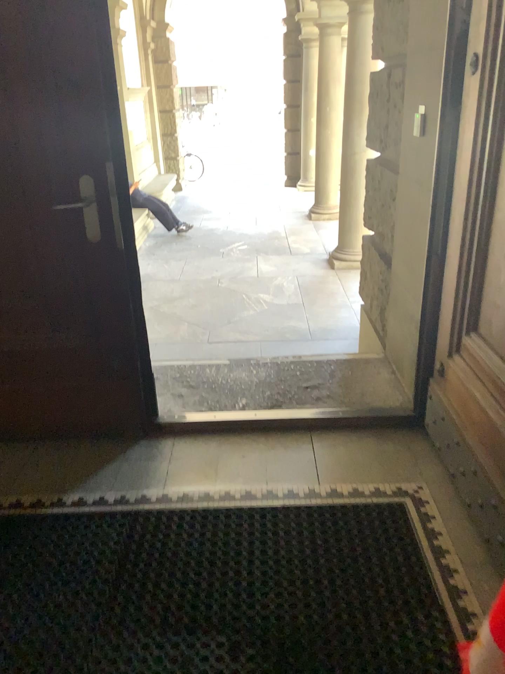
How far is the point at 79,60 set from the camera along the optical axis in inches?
72.9

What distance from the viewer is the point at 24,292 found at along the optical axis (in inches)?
86.1

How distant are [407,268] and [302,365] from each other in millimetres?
763

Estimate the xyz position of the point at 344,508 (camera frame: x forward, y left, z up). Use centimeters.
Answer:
(203, -34, -65)

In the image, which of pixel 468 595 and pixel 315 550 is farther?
pixel 315 550

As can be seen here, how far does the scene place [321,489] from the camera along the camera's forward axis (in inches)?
83.7

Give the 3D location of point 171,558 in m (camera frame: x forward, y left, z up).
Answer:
(1.86, 0.27, -0.76)

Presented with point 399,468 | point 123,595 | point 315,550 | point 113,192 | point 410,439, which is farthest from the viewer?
point 410,439

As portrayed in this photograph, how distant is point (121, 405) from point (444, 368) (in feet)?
4.34

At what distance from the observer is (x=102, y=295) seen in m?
2.17

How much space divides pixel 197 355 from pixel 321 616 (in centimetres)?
347

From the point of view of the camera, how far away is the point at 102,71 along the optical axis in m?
1.88

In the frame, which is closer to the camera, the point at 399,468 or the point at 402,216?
the point at 399,468

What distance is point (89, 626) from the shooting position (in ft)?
5.35

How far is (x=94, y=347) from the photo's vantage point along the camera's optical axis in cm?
226

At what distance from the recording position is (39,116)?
6.29 feet

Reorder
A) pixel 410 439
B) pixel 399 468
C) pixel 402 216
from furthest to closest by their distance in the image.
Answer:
pixel 402 216
pixel 410 439
pixel 399 468

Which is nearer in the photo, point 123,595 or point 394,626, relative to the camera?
point 394,626

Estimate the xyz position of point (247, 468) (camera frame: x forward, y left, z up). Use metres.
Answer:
(2.28, 0.02, -0.57)

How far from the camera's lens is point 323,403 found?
8.64 ft

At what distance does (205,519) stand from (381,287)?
190cm

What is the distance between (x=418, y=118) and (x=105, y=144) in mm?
1295

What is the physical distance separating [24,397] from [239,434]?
36.7 inches
